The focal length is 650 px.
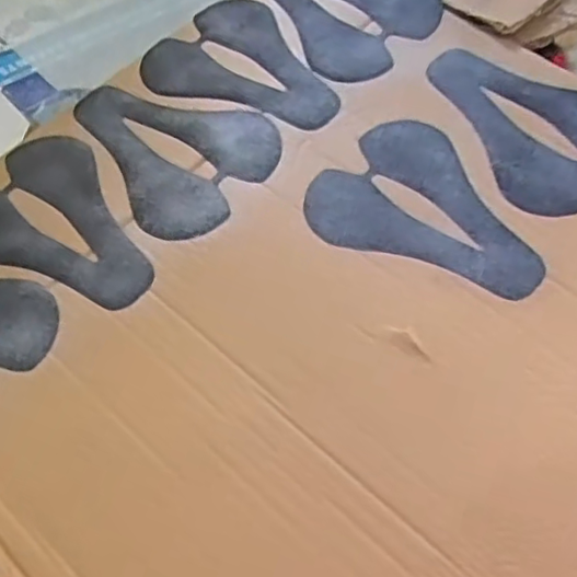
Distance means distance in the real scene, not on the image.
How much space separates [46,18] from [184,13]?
0.727 feet

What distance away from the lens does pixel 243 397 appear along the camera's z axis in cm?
59.3

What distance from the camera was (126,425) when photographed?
1.874 ft

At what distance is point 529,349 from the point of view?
2.025 feet

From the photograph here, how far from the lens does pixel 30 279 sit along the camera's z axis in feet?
2.105

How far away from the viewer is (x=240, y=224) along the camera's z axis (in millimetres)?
685

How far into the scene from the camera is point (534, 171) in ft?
2.358

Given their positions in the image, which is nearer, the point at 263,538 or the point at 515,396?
the point at 263,538

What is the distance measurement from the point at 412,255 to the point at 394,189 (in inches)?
3.17

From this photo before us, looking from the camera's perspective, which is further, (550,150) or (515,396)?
(550,150)

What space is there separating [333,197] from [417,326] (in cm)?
17.6

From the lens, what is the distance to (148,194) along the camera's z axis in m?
0.694

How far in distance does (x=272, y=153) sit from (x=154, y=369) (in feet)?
0.931

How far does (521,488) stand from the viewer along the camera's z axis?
0.555 metres

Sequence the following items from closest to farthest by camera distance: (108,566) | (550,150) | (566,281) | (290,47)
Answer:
(108,566)
(566,281)
(550,150)
(290,47)

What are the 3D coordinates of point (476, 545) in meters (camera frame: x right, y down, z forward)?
(0.154, 0.212, 0.528)

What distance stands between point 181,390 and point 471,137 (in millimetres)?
423

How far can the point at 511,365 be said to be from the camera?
610 millimetres

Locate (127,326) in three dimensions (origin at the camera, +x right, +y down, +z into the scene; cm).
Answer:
(-15.7, 3.7, 62.0)

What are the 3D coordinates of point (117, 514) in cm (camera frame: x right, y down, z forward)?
(-14.4, 19.1, 52.5)

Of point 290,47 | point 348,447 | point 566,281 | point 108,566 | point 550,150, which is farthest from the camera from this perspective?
point 290,47

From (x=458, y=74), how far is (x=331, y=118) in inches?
6.09

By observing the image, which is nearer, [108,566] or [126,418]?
[108,566]
